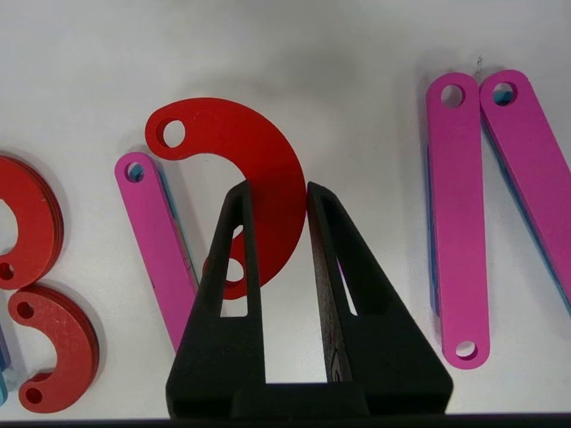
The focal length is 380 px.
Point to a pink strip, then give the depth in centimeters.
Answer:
(156, 238), 18.0 centimeters

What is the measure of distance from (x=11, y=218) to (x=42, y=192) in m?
0.030

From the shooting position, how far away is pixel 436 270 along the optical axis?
178 millimetres

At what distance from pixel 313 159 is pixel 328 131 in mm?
14

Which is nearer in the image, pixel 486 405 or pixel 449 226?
pixel 449 226

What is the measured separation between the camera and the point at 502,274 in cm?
18.7

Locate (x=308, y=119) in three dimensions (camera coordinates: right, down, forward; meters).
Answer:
(0.010, -0.043, 0.177)

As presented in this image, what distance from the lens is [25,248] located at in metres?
0.184

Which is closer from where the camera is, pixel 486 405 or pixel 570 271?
pixel 570 271

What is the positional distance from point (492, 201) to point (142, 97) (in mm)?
170

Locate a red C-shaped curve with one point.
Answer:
(257,149)

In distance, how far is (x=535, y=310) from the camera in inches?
7.45

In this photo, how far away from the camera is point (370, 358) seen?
0.073 meters

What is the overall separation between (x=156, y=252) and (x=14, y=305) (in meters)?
0.085

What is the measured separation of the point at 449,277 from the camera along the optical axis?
0.578ft

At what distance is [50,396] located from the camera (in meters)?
0.198

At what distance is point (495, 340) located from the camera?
192 millimetres

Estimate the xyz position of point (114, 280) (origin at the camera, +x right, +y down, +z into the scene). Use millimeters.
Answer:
(-90, 35, 194)
